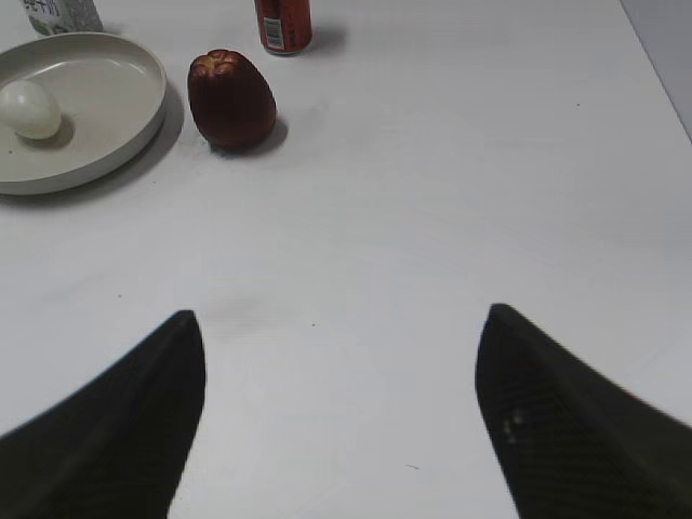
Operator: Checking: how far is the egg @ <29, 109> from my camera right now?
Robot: 44.1 cm
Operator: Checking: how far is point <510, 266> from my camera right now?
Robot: 35.3 cm
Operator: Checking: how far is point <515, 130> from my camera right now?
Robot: 42.9 cm
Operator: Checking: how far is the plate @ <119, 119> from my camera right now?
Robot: 47.8 cm
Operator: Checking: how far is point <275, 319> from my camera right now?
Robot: 35.3 cm
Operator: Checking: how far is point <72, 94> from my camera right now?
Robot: 50.0 cm
